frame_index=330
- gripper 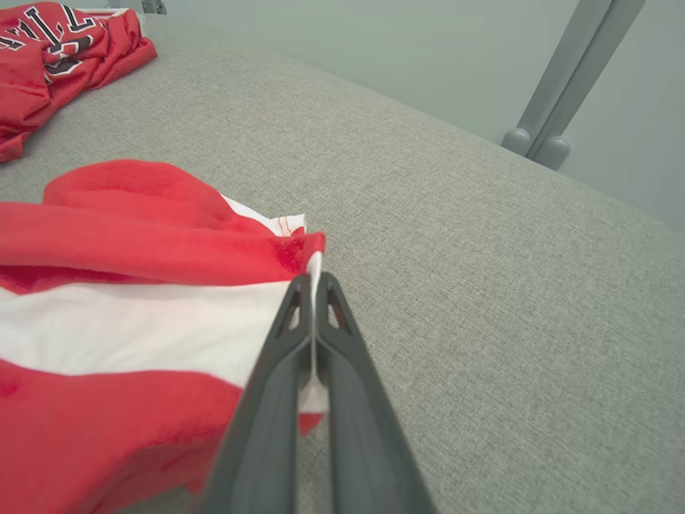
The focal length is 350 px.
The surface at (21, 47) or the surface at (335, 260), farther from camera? surface at (21, 47)
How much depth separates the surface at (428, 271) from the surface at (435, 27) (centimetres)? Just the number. 35.2
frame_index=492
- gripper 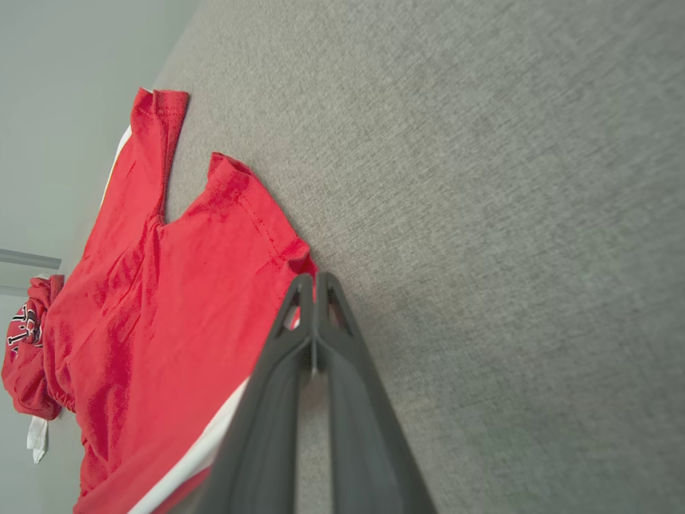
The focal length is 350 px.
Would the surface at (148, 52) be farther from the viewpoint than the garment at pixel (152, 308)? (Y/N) Y
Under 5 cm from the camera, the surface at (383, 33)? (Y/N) N
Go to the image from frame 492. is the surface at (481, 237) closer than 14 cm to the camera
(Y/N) Y
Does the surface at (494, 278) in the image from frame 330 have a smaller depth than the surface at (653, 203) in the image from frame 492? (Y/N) N
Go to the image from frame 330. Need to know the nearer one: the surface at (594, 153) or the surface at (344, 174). surface at (344, 174)
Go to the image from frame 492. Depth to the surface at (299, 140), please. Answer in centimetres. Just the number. 14.9
